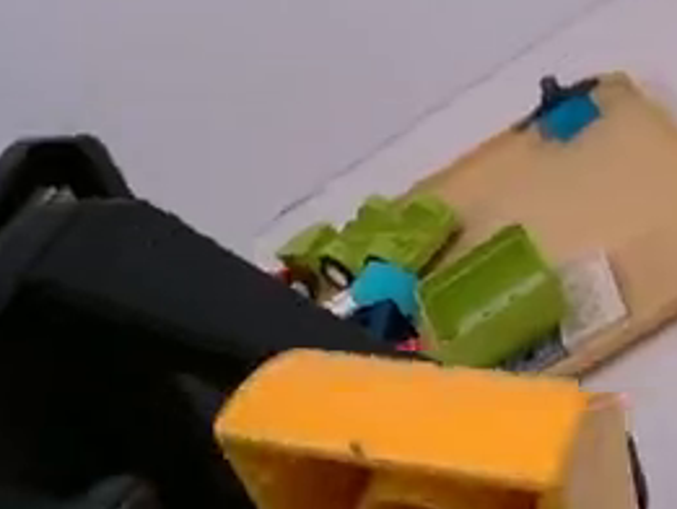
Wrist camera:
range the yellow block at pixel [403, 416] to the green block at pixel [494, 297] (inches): 16.5
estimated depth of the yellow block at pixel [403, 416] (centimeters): 9.1
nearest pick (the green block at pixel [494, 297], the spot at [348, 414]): spot at [348, 414]
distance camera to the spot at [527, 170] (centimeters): 65.6
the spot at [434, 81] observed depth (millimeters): 821
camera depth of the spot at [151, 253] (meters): 0.141
